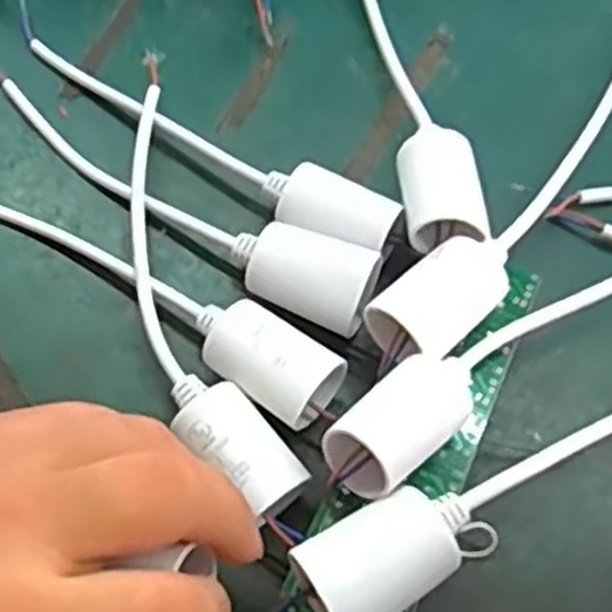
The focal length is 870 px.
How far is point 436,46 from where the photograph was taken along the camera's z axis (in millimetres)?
393

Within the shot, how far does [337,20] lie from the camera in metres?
0.398

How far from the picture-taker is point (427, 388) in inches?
11.13

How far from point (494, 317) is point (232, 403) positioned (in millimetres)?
98

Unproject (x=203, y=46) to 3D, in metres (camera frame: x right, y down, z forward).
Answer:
(-0.047, -0.118, 0.387)

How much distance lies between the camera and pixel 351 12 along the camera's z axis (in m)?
0.401

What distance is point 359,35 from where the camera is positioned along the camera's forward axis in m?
0.394

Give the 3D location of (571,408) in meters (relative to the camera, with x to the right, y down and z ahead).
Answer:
(0.094, 0.036, 0.322)

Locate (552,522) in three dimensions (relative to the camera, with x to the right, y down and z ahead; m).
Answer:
(0.082, 0.073, 0.304)

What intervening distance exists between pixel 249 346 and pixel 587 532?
5.11 inches

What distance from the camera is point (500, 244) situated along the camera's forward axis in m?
0.315

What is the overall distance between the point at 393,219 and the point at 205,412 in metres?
0.099

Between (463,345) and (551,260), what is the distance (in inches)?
2.54

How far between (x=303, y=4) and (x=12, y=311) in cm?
19.5

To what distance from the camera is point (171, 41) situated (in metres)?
0.385

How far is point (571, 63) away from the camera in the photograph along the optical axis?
0.391 m

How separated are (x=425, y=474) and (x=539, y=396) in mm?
58

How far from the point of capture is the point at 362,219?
1.042ft
